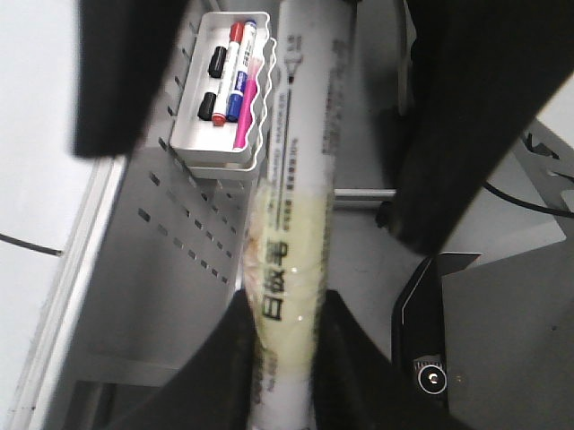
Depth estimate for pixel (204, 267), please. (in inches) 22.8
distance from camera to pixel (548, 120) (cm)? 40.6
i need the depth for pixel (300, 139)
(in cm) 9.0
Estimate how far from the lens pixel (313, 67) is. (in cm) 8.8
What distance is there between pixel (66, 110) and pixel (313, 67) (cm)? 25.0
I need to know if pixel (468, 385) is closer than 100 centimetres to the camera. yep
